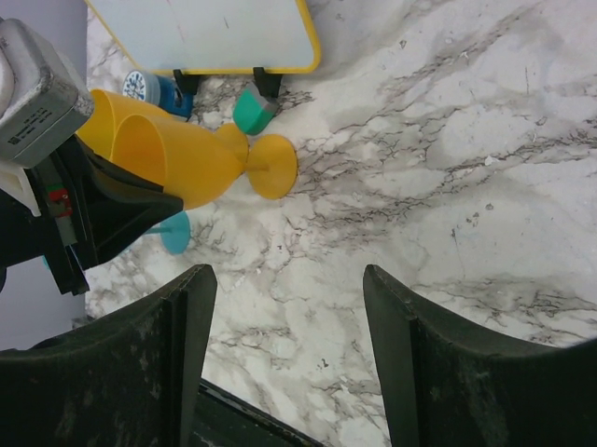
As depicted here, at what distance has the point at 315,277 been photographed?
0.399m

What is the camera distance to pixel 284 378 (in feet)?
1.418

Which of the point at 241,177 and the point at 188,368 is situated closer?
the point at 188,368

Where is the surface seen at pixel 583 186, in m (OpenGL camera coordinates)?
(0.201, 0.028, -0.257)

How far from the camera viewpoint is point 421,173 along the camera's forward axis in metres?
0.326

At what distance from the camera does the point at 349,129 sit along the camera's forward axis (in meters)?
0.368

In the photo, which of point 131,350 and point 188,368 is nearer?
point 131,350

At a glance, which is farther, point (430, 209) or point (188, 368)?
point (430, 209)

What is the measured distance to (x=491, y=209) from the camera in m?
0.294

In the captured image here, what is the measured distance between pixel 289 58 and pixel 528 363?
0.363 meters

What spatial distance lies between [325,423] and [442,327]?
1.226 ft

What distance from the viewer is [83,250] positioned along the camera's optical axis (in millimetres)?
227

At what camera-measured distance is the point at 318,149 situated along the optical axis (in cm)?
39.1

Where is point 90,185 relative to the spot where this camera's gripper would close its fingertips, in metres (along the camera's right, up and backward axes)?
(-0.114, 0.042, -0.057)

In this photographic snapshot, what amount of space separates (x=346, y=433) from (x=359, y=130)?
315 mm

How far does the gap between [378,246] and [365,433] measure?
0.634ft

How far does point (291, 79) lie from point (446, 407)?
0.400 metres

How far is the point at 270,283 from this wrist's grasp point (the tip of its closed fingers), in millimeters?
295

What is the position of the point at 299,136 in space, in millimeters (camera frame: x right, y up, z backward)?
(-2, 99, -405)

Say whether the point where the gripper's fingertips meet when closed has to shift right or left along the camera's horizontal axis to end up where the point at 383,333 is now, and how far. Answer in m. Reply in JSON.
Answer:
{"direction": "right", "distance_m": 0.031}

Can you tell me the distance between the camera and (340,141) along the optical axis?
375mm

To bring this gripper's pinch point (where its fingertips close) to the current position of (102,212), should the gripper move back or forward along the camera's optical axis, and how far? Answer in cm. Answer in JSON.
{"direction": "forward", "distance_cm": 8.5}

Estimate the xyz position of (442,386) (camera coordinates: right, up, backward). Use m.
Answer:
(0.025, -0.028, -0.064)

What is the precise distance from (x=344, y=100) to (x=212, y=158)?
151 mm

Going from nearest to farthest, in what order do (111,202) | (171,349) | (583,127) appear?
(171,349)
(111,202)
(583,127)

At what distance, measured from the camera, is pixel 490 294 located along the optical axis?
0.972ft

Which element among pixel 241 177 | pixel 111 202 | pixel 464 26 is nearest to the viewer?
pixel 111 202
